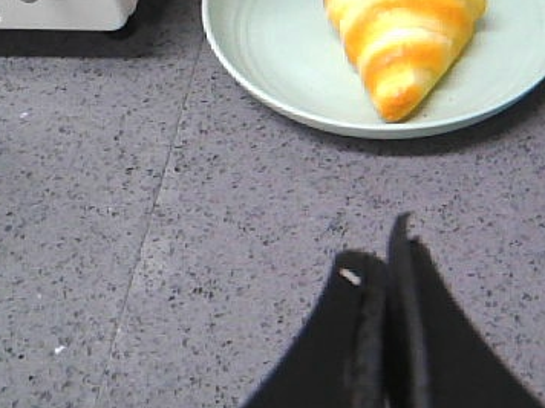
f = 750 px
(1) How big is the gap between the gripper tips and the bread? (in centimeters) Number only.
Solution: 26.3
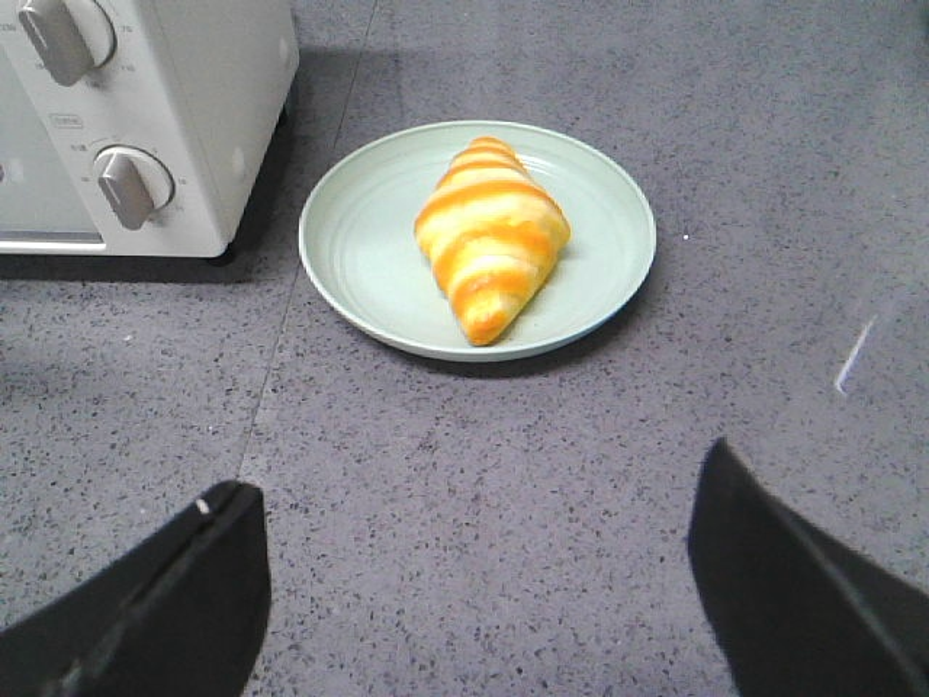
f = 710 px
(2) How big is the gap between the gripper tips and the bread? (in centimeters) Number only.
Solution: 26.3
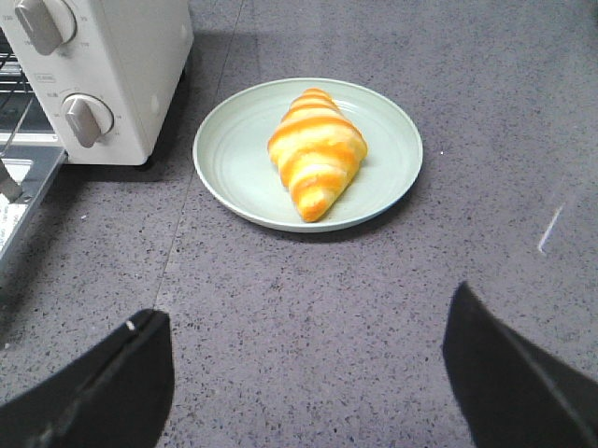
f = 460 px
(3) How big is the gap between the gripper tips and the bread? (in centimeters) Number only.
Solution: 26.4
